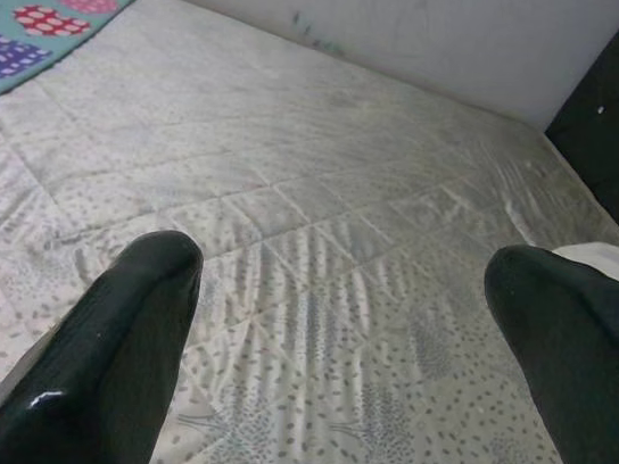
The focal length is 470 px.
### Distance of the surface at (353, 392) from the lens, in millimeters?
510 millimeters

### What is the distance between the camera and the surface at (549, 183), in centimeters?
117.6 centimeters

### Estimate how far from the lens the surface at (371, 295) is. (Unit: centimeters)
63.7 centimeters

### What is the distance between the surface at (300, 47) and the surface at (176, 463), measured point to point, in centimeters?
115.4 centimeters

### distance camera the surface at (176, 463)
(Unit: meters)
0.401 meters

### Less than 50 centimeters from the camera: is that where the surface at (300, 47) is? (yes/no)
no

